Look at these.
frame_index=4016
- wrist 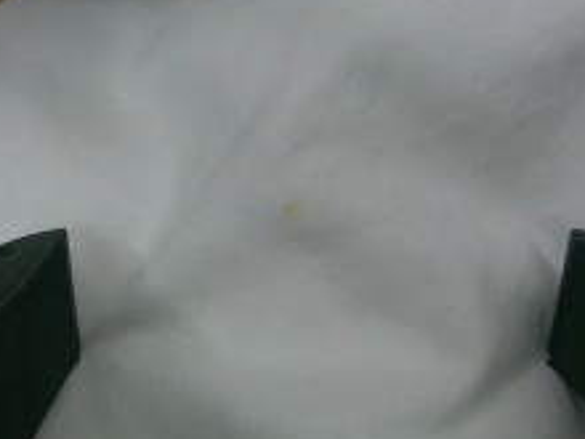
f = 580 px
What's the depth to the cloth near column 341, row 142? 4.4 in
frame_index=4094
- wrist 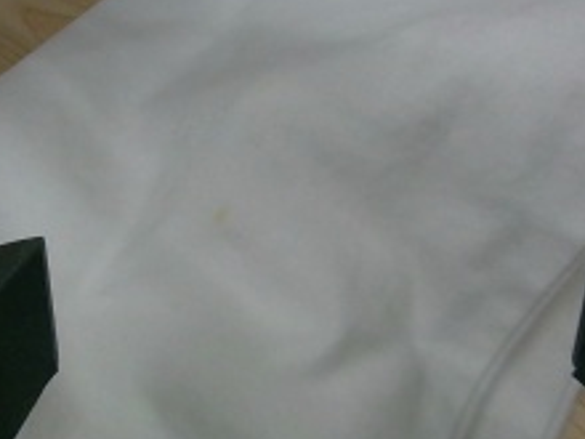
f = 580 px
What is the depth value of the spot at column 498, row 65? 7.1 in
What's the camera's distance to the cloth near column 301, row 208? 6.3 in
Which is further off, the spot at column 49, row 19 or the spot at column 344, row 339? the spot at column 49, row 19
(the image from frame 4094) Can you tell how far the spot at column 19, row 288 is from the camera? 3.1 in
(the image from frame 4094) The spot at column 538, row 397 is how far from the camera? 5.5 in
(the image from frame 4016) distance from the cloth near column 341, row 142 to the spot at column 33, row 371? 2.6 in
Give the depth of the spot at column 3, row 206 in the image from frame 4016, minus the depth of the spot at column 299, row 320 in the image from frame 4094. -1.8 in
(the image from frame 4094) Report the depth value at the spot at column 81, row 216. 6.2 in
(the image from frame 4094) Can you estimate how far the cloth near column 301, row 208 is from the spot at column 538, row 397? 2.9 in
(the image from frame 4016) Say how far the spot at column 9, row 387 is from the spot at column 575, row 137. 4.5 in
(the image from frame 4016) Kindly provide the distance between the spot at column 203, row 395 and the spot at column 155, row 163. 1.7 in
